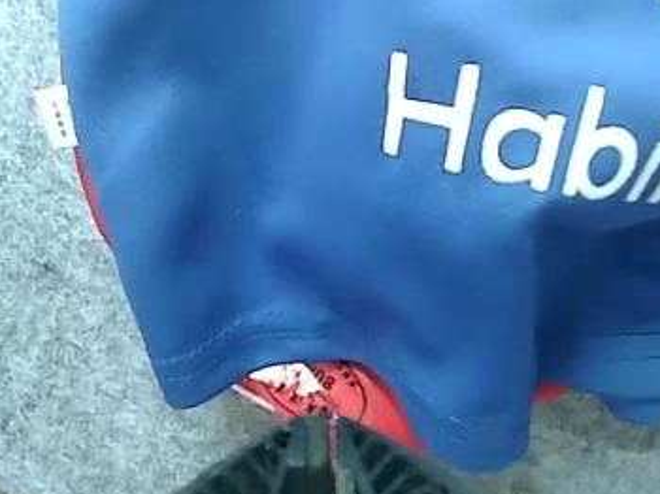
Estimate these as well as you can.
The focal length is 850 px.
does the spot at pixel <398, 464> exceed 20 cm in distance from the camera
Nope
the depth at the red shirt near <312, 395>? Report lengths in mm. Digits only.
233
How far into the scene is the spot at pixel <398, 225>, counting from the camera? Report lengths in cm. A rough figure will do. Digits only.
17
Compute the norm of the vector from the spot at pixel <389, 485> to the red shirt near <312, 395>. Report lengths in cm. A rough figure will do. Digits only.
12
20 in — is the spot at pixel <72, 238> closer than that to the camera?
Yep
